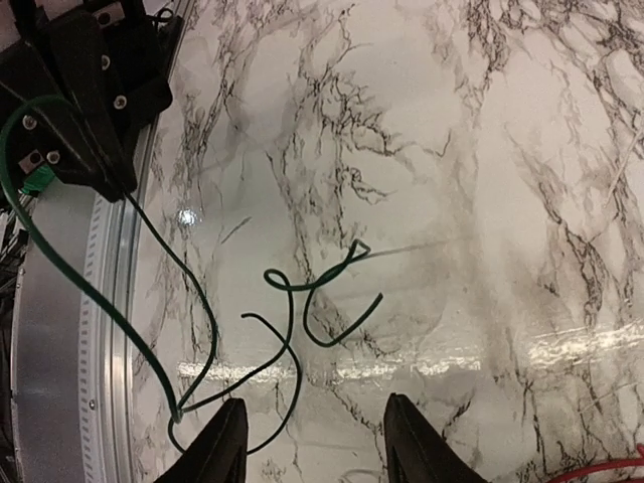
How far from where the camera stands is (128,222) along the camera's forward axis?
0.998ft

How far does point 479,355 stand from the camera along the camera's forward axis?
0.13 metres

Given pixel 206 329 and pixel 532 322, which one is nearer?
pixel 532 322

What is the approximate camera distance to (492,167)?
0.484 feet

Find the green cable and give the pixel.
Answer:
(290, 309)

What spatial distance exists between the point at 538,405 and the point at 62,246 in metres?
0.54

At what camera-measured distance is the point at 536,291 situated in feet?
0.41

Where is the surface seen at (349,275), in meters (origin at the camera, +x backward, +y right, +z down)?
(-0.172, 0.018, 0.018)

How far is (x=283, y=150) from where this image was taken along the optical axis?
219mm

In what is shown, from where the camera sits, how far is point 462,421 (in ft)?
0.41

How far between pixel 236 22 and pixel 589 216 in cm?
35.3

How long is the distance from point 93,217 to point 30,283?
0.947 ft

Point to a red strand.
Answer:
[610,465]

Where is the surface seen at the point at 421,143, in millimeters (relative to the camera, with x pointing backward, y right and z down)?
(-170, 56, -50)

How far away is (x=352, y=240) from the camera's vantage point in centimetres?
17.6

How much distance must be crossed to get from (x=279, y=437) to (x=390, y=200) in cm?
13.9

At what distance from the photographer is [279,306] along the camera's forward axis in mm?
188

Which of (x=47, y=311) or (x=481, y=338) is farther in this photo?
(x=47, y=311)

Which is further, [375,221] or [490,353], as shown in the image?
[375,221]
